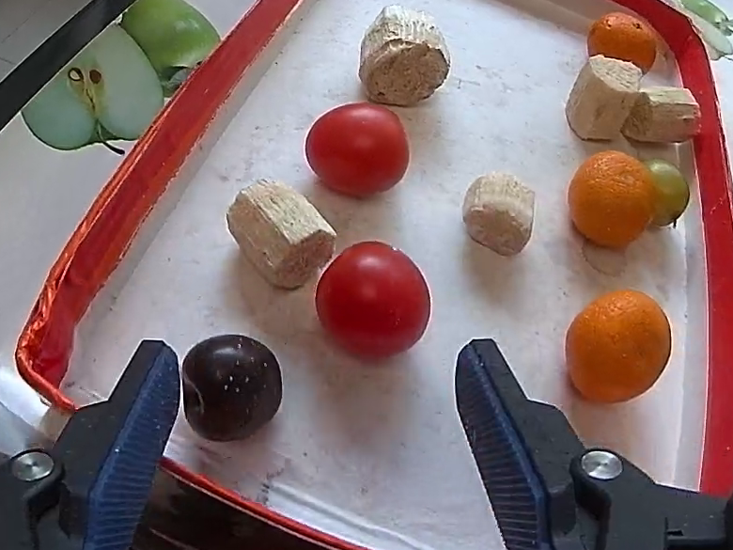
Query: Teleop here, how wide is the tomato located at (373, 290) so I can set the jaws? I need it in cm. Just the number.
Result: 3.1
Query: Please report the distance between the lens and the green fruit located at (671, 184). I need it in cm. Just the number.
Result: 19.9
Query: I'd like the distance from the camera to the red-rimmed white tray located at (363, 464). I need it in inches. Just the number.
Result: 5.9
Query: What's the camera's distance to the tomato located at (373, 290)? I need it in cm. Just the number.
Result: 14.7
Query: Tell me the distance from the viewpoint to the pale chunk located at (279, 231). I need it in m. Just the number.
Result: 0.164
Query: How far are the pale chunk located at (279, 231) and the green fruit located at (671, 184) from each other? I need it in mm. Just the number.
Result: 156
